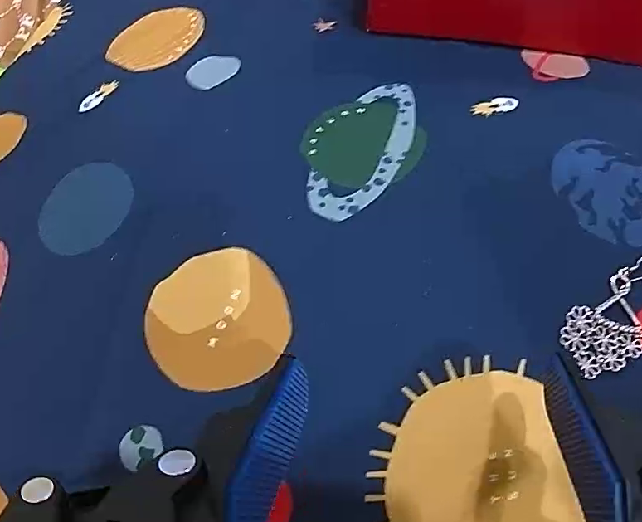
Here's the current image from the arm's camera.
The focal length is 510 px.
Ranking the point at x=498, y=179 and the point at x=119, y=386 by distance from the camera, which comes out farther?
the point at x=498, y=179

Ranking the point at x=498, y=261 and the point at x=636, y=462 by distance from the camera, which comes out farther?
the point at x=498, y=261

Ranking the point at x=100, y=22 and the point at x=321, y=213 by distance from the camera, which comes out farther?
the point at x=100, y=22

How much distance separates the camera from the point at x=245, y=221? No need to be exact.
0.17 meters

